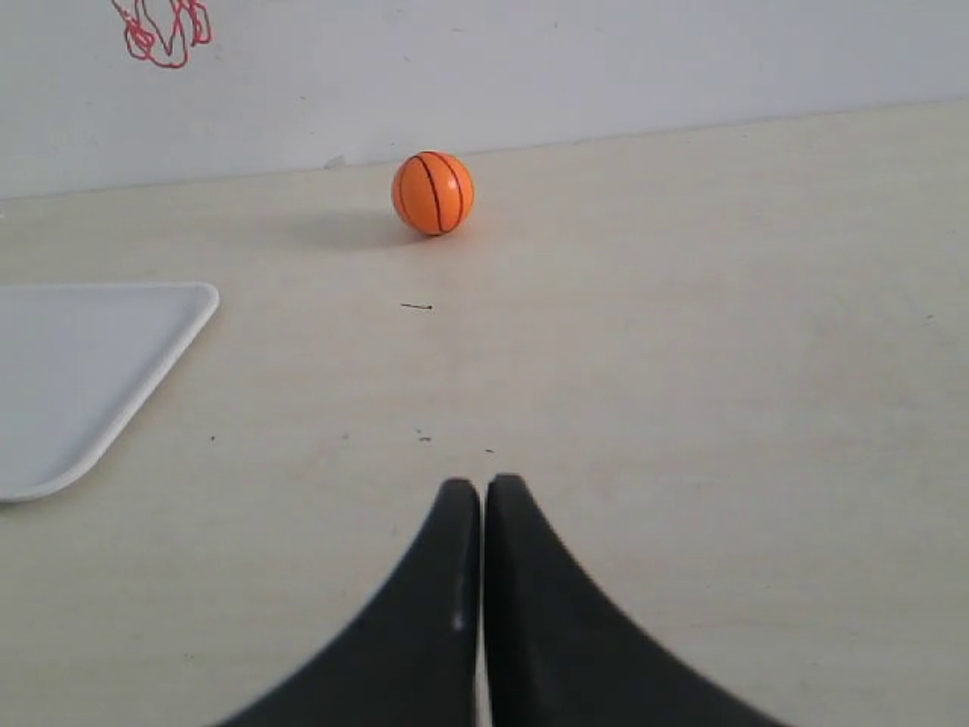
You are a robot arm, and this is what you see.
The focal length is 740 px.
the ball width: 5.9 cm
